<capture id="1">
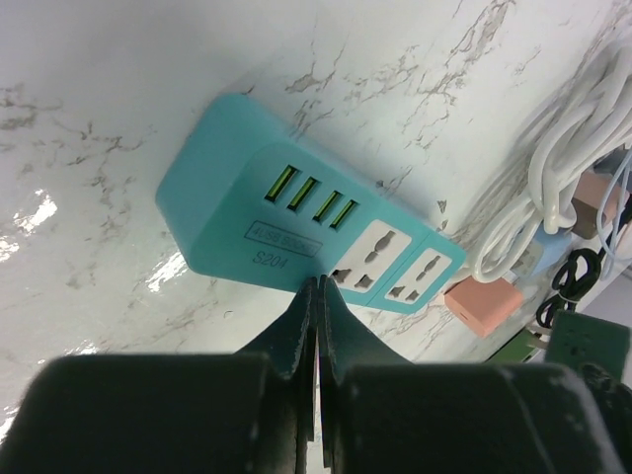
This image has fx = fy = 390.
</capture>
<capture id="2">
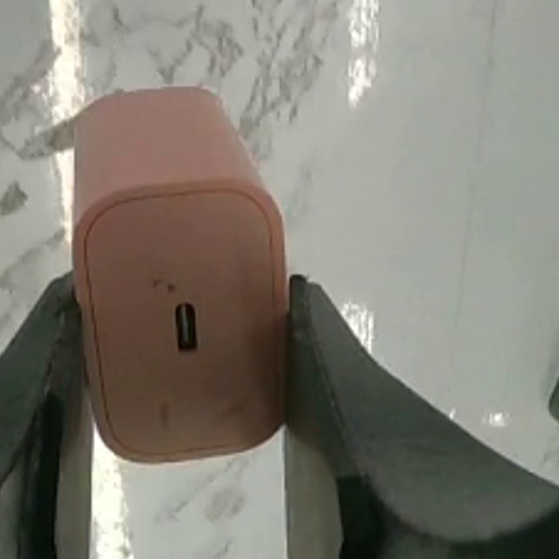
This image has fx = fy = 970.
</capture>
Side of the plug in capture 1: right.
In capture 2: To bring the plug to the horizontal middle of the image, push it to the right.
